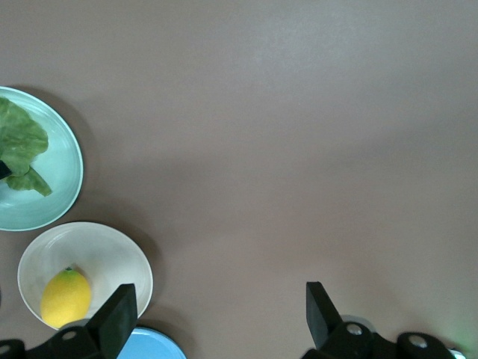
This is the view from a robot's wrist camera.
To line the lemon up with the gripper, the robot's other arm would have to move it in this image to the right.
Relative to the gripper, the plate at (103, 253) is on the left.
